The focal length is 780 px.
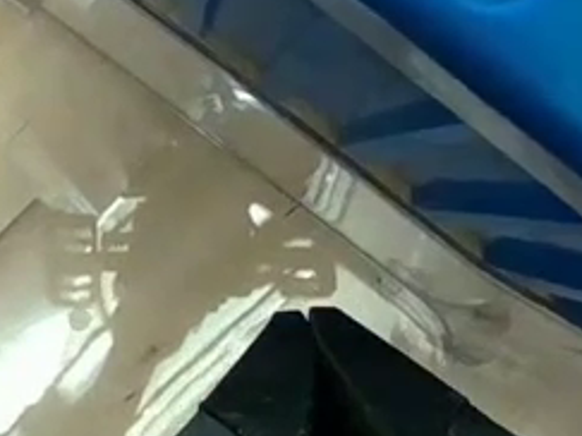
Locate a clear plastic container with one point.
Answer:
(70,180)

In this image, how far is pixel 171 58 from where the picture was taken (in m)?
0.26

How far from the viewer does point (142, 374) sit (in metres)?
0.26

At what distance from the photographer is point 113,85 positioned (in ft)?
0.83

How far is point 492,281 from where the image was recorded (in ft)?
0.89

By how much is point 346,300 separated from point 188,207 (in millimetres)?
63

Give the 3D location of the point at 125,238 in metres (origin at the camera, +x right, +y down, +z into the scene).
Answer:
(-0.055, 0.007, 0.256)

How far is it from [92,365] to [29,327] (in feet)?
0.08

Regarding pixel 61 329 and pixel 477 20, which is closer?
pixel 477 20

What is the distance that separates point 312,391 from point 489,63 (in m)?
0.04

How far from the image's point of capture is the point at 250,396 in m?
0.08

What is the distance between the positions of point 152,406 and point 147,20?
5.07 inches

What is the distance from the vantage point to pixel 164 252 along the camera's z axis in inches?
10.16

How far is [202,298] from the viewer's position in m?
0.26

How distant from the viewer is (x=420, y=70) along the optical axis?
66 mm

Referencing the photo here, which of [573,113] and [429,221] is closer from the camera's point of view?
[573,113]

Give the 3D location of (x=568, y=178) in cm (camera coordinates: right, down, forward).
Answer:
(2.3, -0.3, 6.7)

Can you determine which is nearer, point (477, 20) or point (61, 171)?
point (477, 20)
